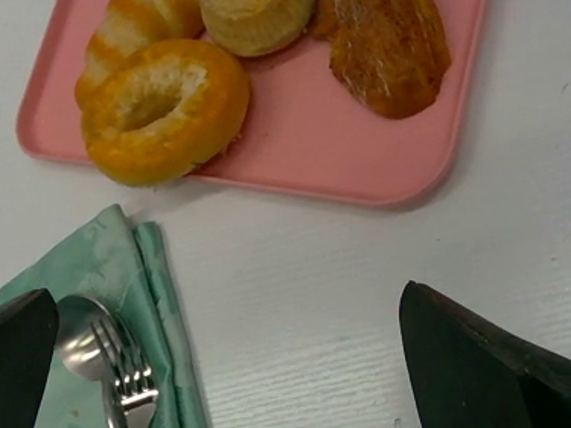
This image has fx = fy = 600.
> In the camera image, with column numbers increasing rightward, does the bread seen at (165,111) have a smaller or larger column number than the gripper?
smaller
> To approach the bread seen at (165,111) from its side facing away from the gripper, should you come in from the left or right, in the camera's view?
left
